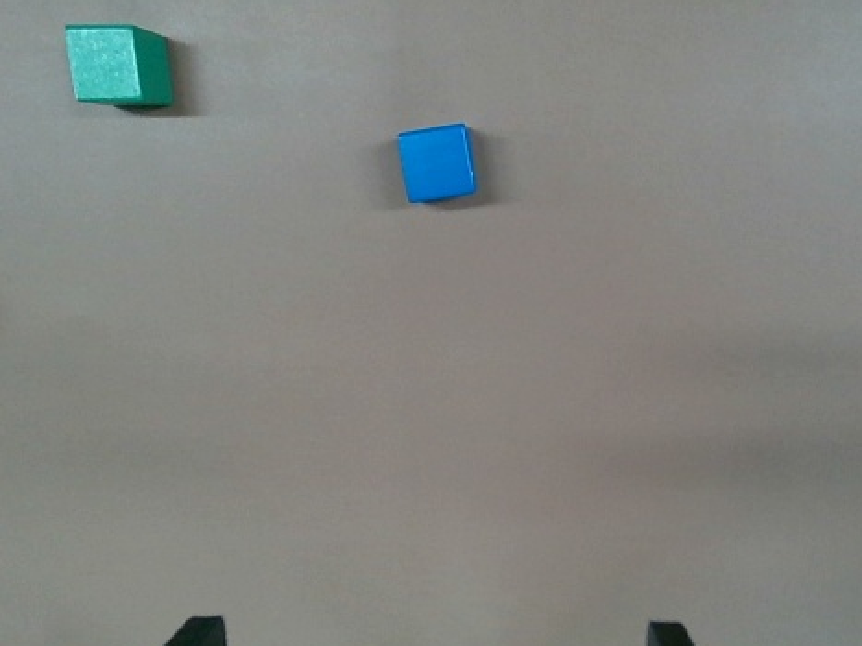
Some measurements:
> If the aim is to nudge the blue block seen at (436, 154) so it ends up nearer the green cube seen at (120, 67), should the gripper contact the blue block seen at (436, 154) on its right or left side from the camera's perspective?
Right.
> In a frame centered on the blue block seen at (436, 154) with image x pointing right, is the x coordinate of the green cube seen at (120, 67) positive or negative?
Negative.
